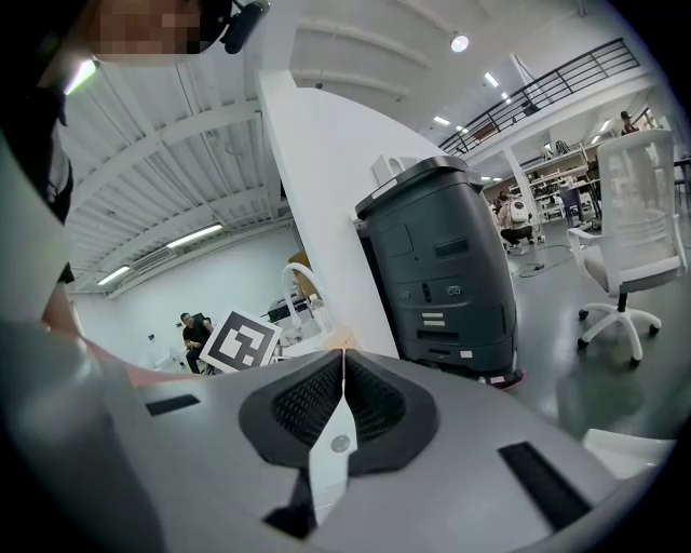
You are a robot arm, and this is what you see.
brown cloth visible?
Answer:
no
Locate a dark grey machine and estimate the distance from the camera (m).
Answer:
(443, 271), 0.6 meters
